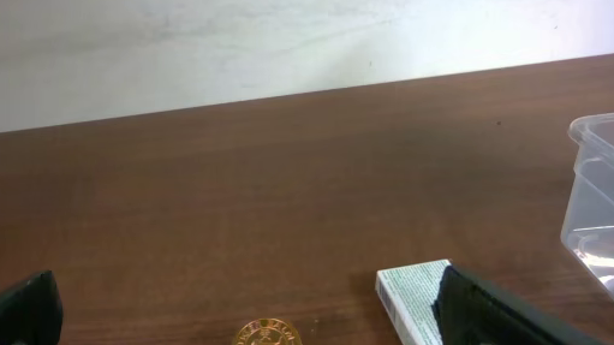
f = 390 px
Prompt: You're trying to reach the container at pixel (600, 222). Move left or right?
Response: right

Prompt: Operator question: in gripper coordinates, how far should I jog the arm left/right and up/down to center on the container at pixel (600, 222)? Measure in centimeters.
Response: right by 23 centimeters / down by 8 centimeters

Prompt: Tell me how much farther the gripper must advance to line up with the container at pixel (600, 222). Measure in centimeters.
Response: 14 centimeters

